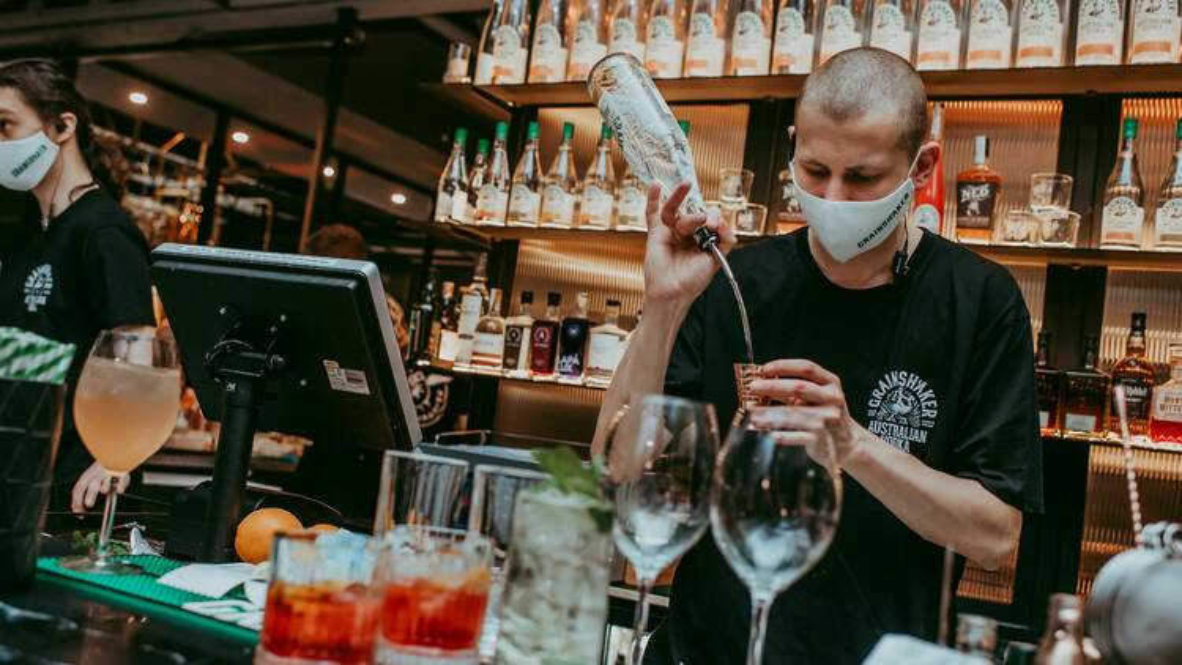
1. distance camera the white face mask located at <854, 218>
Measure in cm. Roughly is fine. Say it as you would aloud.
Two hundred eight centimetres
